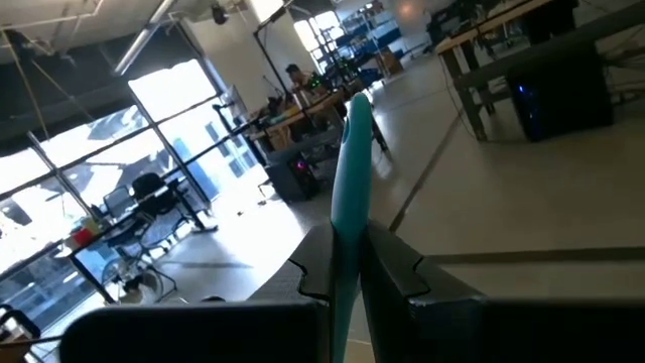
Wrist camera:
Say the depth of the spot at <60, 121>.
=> The depth is 412.5 centimeters.
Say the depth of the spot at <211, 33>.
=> The depth is 489.2 centimeters.
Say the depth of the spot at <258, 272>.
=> The depth is 260.6 centimeters.
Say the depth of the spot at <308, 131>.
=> The depth is 371.9 centimeters.
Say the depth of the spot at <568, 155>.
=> The depth is 189.5 centimeters.
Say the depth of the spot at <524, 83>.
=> The depth is 206.8 centimeters.
